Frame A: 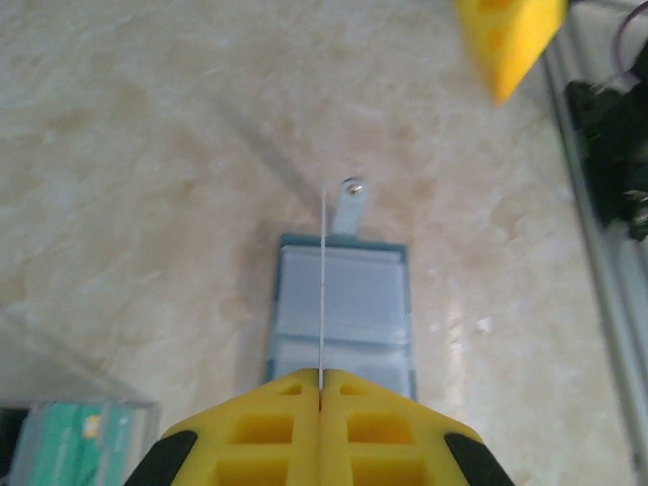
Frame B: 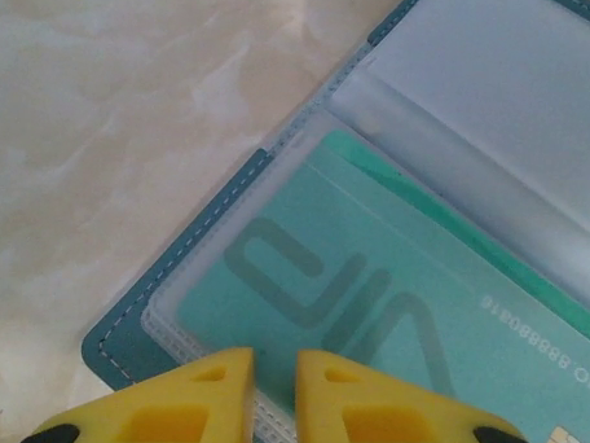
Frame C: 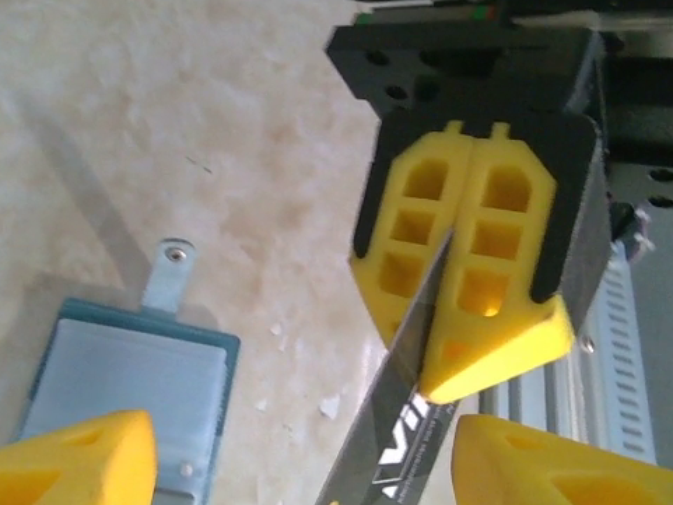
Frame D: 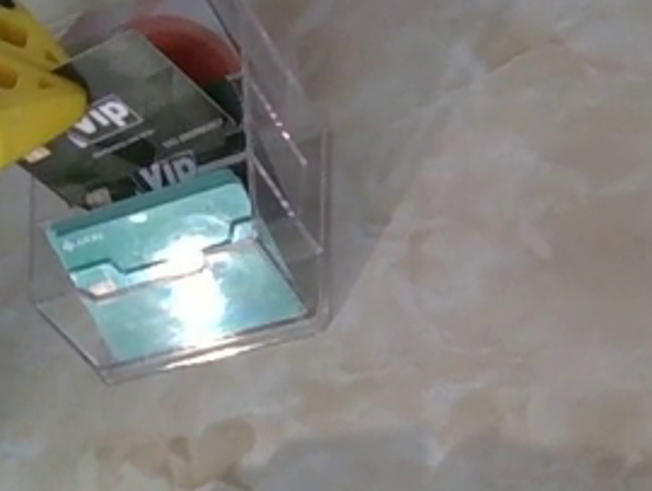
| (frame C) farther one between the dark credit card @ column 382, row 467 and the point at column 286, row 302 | The point at column 286, row 302 |
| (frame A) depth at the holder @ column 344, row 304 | 29.5 centimeters |
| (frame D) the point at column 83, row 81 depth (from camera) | 34.8 centimeters |
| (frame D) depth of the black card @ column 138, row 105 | 35.8 centimeters |
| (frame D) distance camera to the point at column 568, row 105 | 35.2 centimeters |
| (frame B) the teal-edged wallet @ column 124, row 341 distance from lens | 10.1 centimeters |
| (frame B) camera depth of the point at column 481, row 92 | 12.8 centimeters |
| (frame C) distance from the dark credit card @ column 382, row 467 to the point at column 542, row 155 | 7.7 centimeters |
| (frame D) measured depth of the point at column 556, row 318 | 31.5 centimeters |
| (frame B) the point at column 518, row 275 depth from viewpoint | 11.2 centimeters |
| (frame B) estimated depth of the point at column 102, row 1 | 12.6 centimeters |
